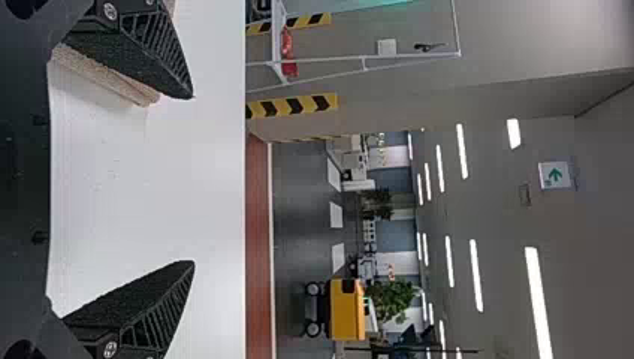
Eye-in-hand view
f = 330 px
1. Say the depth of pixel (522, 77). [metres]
2.006
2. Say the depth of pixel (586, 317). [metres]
2.748
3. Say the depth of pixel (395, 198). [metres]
14.082
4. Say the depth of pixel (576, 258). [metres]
2.832
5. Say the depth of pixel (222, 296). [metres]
0.488
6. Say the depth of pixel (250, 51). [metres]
2.385
